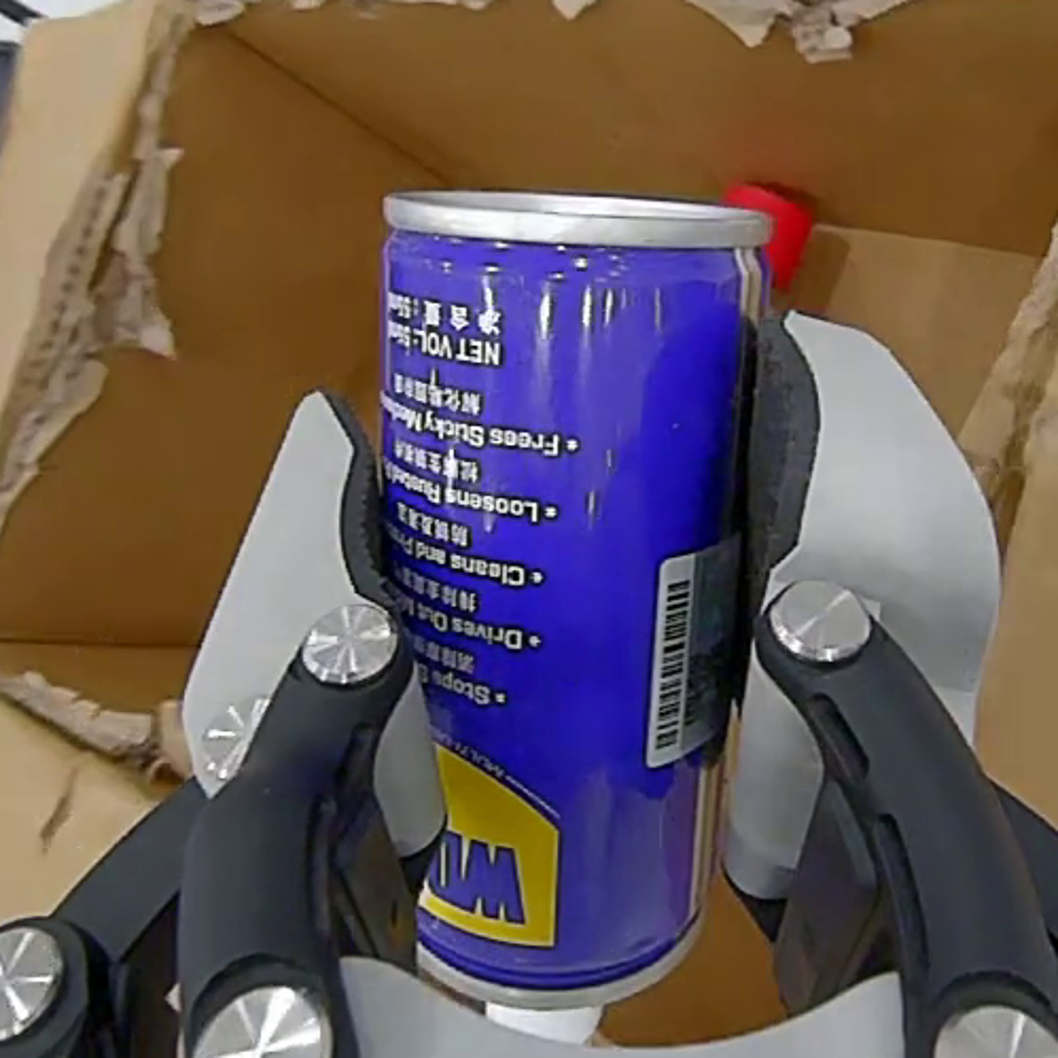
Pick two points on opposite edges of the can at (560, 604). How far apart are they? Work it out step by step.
True size ≈ 8.6 cm
Edges: (546, 1001), (576, 196)
Apparent size = sqrt((576 - 546)^2 + (1001 - 196)^2) = 806 px
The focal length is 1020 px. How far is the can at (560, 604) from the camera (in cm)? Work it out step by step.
Depth = focal length * true size / apparent size = 1020 * 8.6 / 806 = 10.9 cm
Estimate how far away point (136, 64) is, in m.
0.325
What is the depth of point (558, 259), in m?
0.097
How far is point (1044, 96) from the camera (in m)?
0.236
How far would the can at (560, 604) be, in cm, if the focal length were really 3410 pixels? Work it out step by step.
Depth = focal length * true size / apparent size = 3410 * 8.6 / 806 = 36.4 cm
